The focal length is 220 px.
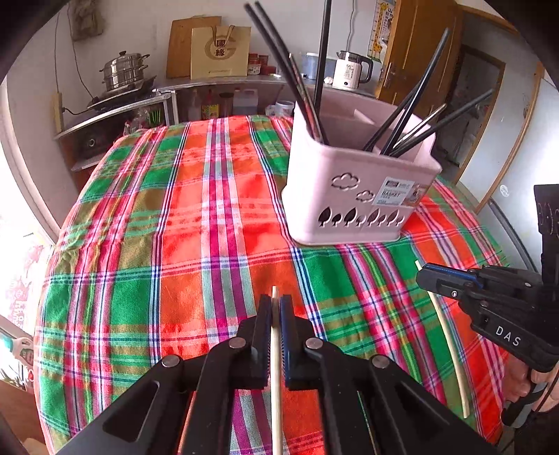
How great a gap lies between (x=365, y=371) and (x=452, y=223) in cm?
36.3

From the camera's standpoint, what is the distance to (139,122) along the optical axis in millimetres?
807

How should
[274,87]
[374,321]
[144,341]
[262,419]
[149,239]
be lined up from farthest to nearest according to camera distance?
[274,87]
[149,239]
[374,321]
[144,341]
[262,419]

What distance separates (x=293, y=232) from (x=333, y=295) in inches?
3.14

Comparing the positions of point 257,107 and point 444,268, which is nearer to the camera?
point 444,268

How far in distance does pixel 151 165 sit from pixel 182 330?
281 mm

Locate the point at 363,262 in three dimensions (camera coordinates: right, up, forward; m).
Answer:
(0.091, -0.019, 0.214)

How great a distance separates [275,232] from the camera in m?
0.23

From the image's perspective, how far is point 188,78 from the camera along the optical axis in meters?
0.87

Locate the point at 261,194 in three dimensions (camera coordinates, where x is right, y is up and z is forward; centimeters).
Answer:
(-2.0, 6.3, 26.3)

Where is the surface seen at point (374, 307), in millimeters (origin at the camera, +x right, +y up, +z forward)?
(93, -59, 185)

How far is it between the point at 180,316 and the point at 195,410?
132mm

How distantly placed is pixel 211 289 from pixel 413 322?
0.20 metres

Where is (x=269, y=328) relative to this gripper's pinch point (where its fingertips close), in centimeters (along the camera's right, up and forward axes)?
(-0.3, -0.2, -4.0)

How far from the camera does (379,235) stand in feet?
0.77

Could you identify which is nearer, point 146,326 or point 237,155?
point 146,326

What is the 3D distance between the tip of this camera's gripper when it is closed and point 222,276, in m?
0.07

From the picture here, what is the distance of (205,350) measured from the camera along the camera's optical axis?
0.15 meters

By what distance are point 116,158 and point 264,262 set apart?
14.32 inches

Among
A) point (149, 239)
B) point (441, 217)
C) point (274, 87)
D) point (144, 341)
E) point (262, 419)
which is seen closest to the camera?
point (262, 419)

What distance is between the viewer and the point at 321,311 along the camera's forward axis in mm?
178

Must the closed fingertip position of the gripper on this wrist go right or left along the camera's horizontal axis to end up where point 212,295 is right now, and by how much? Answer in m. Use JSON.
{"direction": "left", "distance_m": 0.054}

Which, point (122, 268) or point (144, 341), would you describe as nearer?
point (144, 341)

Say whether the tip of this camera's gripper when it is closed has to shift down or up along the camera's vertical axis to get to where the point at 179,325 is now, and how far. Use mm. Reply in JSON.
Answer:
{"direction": "down", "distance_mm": 32}

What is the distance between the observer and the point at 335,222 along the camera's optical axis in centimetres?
21.4

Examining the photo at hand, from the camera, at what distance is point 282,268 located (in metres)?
0.20

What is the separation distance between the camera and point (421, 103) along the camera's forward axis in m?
1.06
